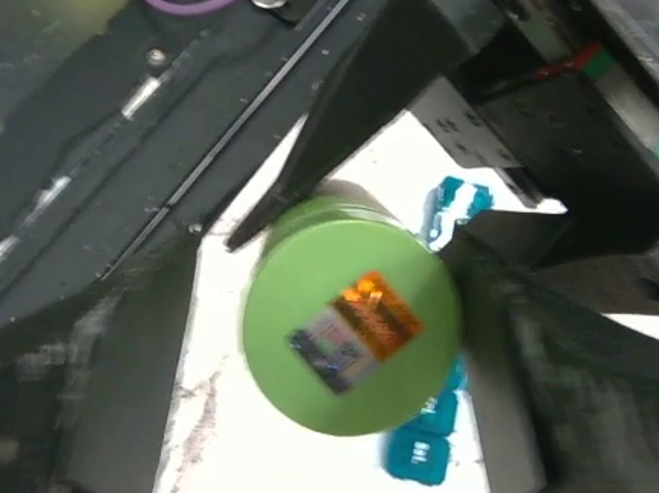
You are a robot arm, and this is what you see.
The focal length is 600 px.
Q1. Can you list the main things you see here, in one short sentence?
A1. I can see a round green object with a sticker, black gripper fingers, some teal pieces with white markings, a white surface and part of a purple ring.

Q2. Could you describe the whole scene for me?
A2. Black gripper fingers surround a round green object that has an orange and silvery sticker on its flat face. Beneath it is a bright white surface with teal pieces bearing white markings. A dark surface with a long thin metallic strip fills the upper left, and dark mechanical parts show at the upper right.

Q3. What is the depth gap between the gripper fingertips and the point at column 419, row 452, along the approach direction only (meters)? Leave out the unit.
A3. 0.021

Q4. If you want to line up with the point at column 419, row 452, is it a left or a right move?
A4. right

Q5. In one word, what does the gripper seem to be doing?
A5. Grasping

